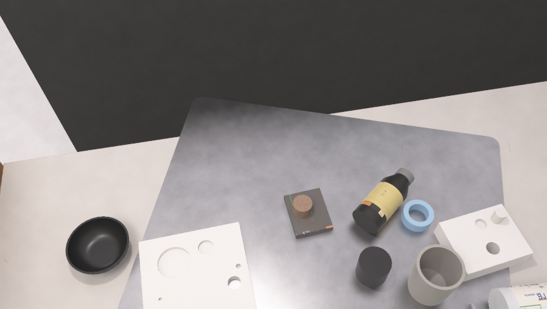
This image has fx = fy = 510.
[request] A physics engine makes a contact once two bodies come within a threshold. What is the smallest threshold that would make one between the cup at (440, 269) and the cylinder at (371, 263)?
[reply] 1 inch.
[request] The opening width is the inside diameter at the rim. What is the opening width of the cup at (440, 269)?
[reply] 2 inches.
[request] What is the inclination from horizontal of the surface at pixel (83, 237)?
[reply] 52°.
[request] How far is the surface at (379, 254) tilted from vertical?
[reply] 90°.
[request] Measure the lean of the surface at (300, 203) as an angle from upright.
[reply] 90°.
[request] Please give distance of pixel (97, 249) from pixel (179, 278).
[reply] 6 inches.
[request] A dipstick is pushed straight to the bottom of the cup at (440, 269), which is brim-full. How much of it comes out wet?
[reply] 3 inches.
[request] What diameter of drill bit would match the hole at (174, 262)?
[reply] 2 inches.
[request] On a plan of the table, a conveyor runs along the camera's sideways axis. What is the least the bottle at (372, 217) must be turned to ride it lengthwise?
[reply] 48°.
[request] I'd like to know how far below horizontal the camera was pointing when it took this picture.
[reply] 55°.
